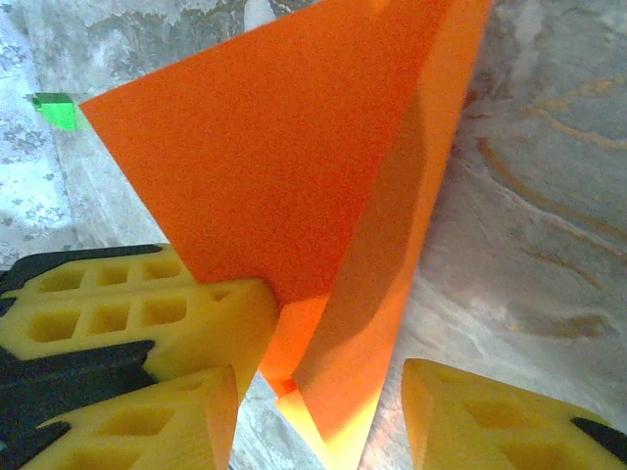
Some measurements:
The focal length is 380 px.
A straight line from the paper at pixel (294, 167) to the point at (598, 295) would be 0.075 metres long.
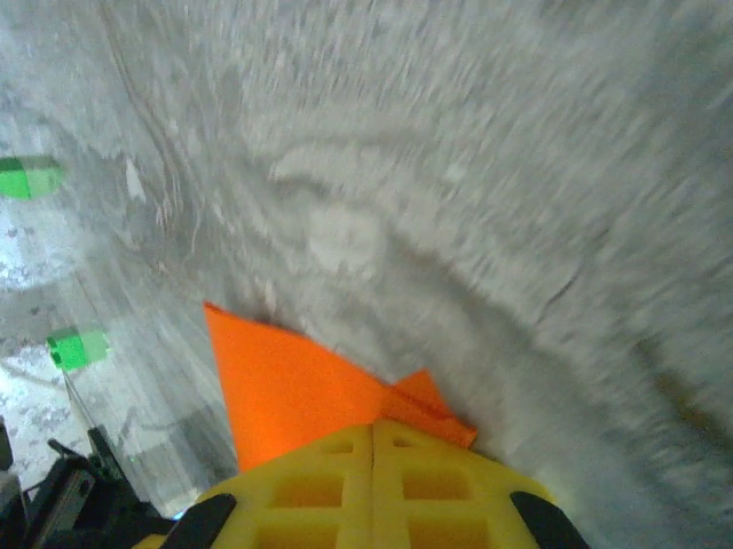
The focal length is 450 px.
A straight line from the paper at pixel (288, 388) to the point at (415, 352) would be 0.045 metres long.
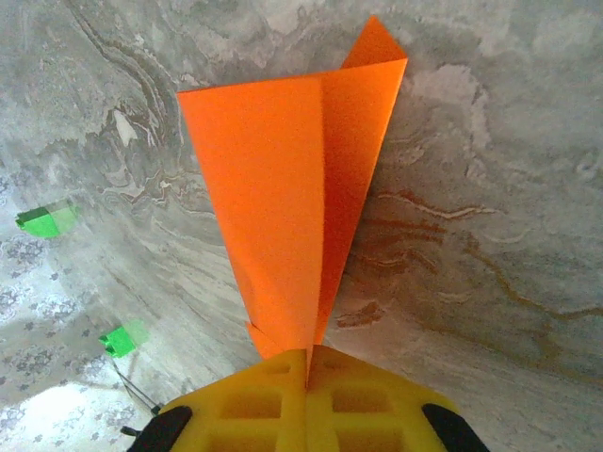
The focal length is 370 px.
A straight line from the paper plane at pixel (293, 207) to the point at (537, 93) would be 0.058 metres long.
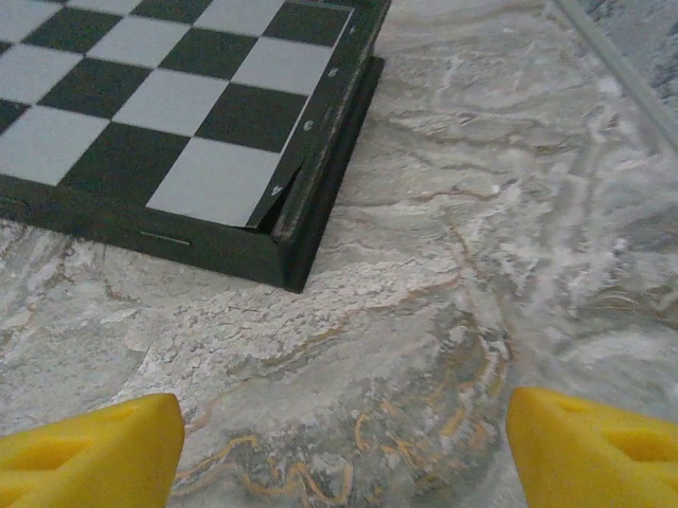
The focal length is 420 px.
A straight line from the checkerboard at pixel (159, 106) to the point at (605, 92) would be 0.265 metres long.
